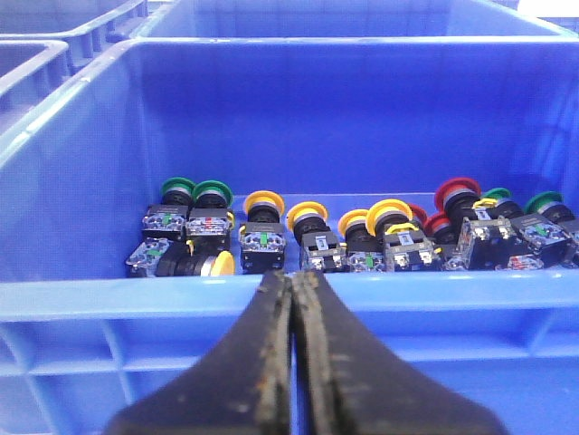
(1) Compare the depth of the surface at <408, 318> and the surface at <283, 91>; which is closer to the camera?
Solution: The surface at <408, 318>
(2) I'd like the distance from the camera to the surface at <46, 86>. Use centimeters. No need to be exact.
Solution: 35 cm
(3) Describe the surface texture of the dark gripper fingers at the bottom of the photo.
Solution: The dark fingers look worn, with lighter scuffed patches near their tips.
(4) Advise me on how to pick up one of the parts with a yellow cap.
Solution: Grip it gently but firmly around its body, taking care not to knock the neighbouring parts.
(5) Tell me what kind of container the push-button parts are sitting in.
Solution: They are sitting in an open blue plastic bin.
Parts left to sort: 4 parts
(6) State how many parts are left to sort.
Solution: 4 parts
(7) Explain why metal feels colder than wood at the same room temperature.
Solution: Metal conducts heat away from your skin faster than wood does.
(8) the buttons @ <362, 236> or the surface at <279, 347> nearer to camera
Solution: The surface at <279, 347>
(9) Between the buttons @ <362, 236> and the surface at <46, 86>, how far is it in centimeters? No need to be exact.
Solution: 28 cm
